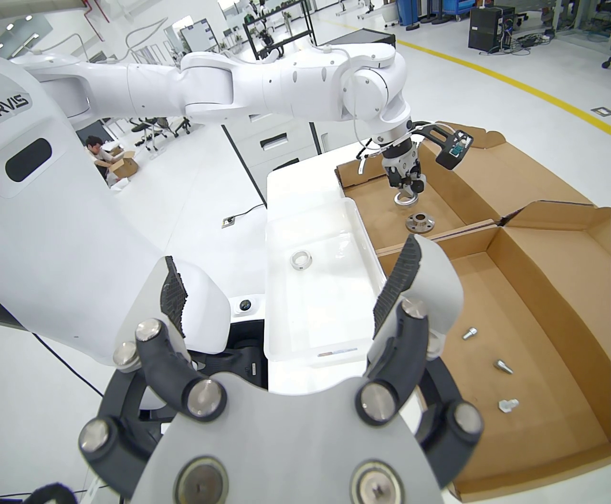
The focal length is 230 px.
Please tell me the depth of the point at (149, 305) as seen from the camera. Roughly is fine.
9 centimetres.
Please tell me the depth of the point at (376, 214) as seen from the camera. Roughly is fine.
55 centimetres.
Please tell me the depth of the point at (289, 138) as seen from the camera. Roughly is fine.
102 centimetres.
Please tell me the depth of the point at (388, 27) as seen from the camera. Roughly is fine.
417 centimetres.
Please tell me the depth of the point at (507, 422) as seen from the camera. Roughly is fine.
25 centimetres.
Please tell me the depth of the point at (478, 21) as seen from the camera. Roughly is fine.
256 centimetres.
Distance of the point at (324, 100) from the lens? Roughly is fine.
37 centimetres.
